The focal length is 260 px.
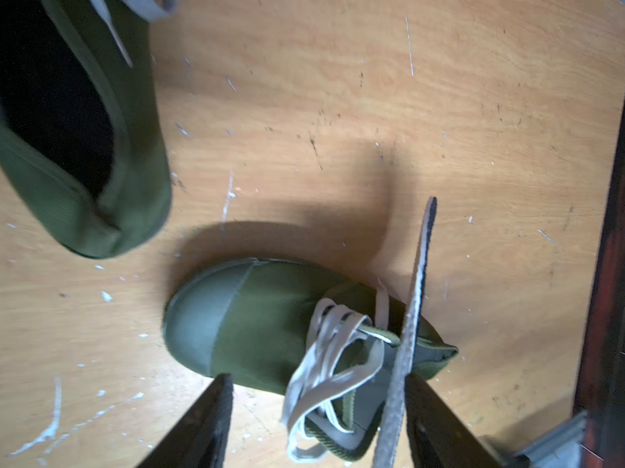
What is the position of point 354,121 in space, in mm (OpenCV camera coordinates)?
(41, -102, 255)

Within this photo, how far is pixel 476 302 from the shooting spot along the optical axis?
370mm

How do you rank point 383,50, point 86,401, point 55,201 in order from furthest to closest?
1. point 383,50
2. point 86,401
3. point 55,201

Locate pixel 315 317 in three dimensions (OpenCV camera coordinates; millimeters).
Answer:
(2, 55, 183)

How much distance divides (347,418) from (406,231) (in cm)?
19.2

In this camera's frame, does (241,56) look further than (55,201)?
Yes

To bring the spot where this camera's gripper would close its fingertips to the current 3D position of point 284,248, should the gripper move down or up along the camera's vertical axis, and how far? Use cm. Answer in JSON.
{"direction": "up", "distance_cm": 3.8}

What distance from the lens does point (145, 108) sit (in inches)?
5.73

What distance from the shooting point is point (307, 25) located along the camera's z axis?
0.23 meters

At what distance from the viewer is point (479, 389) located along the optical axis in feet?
1.32

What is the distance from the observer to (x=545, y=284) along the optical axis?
0.44 m

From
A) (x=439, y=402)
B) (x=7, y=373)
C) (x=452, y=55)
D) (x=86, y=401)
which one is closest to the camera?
(x=439, y=402)

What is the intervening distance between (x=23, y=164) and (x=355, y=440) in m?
0.24

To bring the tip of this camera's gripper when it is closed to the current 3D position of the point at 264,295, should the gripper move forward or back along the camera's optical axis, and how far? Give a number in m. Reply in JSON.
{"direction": "forward", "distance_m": 0.098}

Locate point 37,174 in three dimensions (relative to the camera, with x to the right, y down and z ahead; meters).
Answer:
(-0.132, -0.027, 0.125)

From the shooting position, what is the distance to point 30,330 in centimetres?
17.6

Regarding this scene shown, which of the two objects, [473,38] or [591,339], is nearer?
[473,38]

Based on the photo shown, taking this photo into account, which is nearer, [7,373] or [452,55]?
[7,373]

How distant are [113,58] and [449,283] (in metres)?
0.38

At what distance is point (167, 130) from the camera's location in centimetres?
19.3

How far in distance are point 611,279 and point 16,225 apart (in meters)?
0.84

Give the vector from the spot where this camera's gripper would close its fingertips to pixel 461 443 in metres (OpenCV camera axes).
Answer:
(0.035, -0.005, -0.034)

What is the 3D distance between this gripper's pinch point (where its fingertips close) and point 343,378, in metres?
0.08

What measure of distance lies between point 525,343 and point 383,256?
1.143ft

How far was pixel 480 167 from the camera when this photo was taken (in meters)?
0.34

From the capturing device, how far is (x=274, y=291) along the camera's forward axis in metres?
0.20

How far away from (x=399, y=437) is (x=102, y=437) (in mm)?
246
